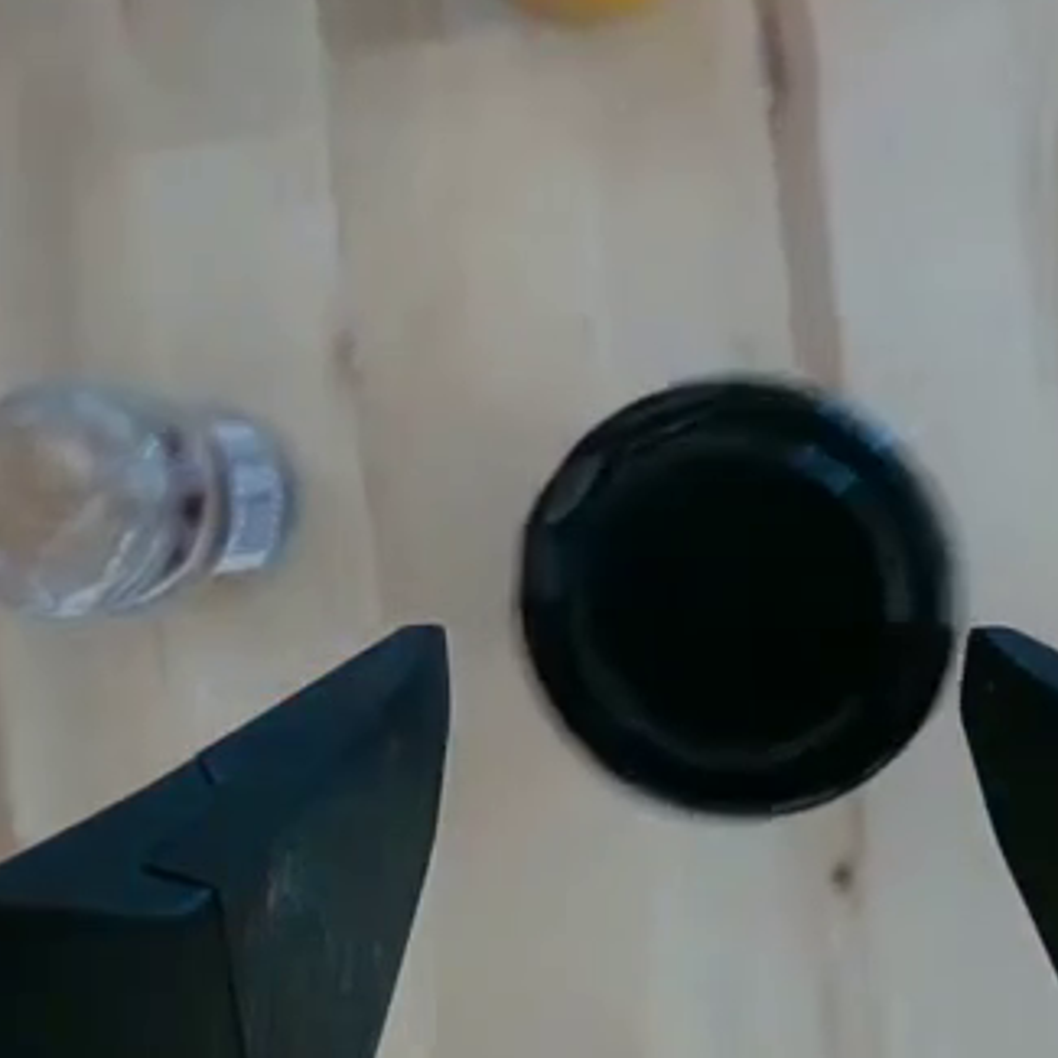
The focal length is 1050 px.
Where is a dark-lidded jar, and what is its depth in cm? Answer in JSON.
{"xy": [737, 590], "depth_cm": 10.3}
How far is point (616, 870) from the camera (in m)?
0.209
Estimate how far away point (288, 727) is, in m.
0.080
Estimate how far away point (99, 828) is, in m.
0.064
